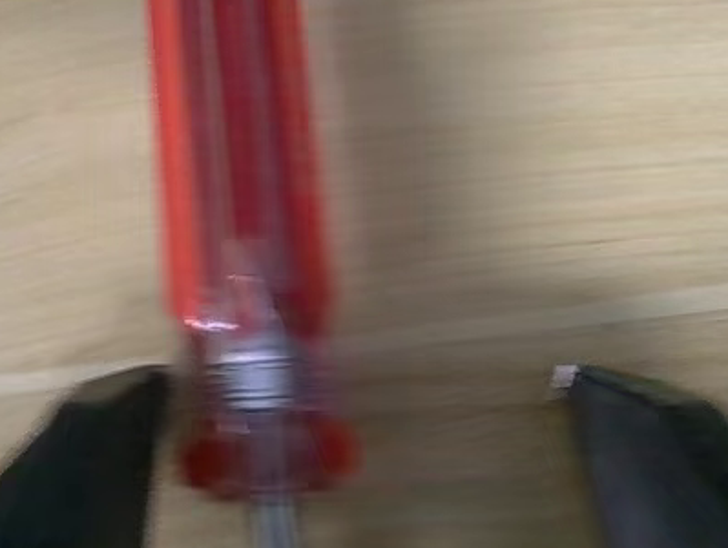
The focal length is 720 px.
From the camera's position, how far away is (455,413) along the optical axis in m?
0.11

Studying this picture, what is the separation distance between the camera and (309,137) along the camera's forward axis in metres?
0.11

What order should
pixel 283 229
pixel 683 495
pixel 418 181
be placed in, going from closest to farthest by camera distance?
pixel 683 495 → pixel 283 229 → pixel 418 181

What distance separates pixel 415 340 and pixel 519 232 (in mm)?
25

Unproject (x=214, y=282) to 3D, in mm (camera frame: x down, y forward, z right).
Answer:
(1, 97, -20)

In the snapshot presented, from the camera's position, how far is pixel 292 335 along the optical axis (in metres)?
0.10

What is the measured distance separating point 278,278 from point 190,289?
12 mm

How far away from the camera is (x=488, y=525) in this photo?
104 mm

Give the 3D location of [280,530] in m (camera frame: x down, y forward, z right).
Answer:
(0.034, 0.093, -0.011)

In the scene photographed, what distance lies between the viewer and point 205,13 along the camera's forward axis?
10.5 centimetres

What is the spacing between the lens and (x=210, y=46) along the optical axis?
0.10m

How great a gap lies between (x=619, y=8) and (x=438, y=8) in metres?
0.03

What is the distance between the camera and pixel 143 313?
0.11 m

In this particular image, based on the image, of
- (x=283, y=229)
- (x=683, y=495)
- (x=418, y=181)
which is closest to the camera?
(x=683, y=495)

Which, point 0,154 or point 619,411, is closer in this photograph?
point 619,411

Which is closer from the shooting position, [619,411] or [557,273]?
[619,411]

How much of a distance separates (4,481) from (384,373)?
0.06 m

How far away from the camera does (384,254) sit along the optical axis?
0.383 ft

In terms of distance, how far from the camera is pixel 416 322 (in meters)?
0.11

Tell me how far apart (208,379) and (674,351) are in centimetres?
7.2

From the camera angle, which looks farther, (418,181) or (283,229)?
(418,181)

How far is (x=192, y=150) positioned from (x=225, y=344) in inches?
1.09

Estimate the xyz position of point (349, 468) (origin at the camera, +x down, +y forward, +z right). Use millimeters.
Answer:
(26, 95, -2)
